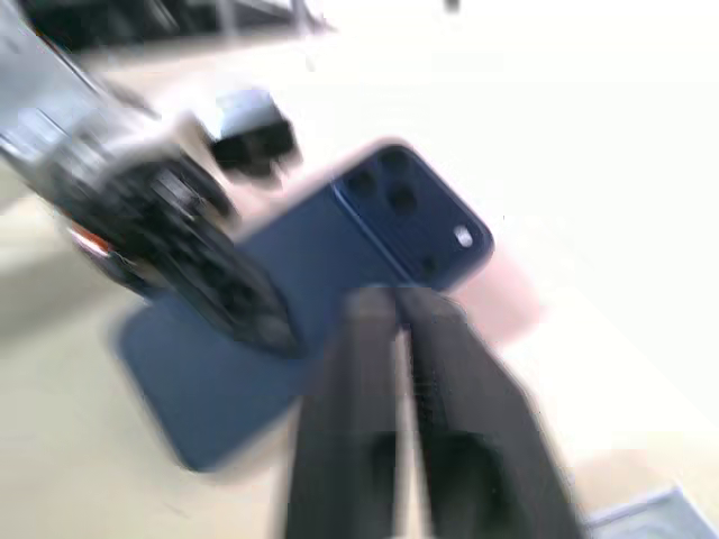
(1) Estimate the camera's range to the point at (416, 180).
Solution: 204 millimeters
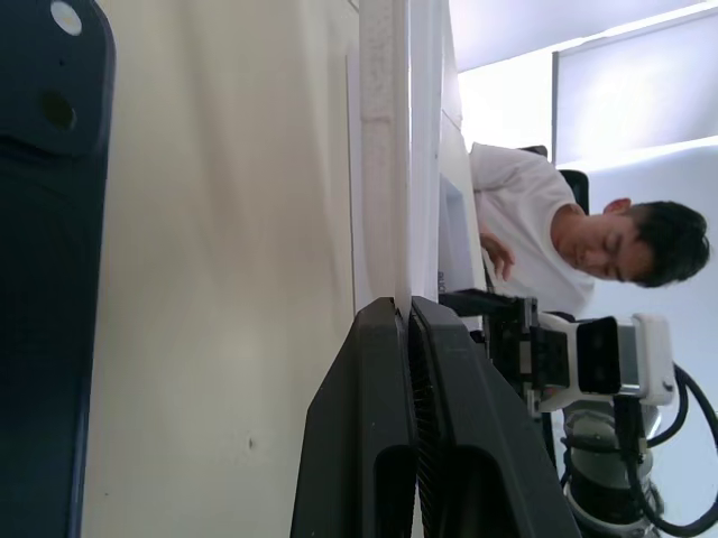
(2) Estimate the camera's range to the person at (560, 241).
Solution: 946 millimeters
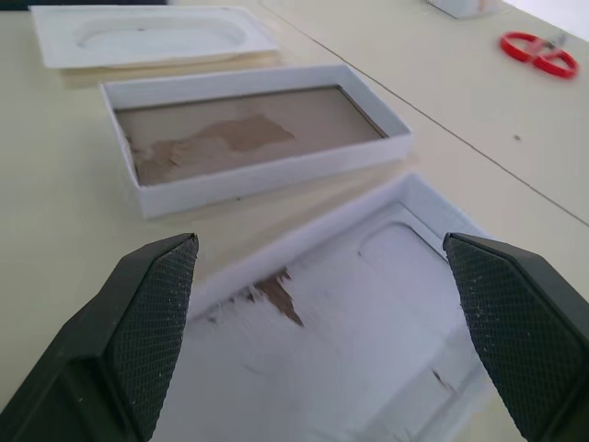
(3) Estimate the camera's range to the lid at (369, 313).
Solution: 192 millimeters
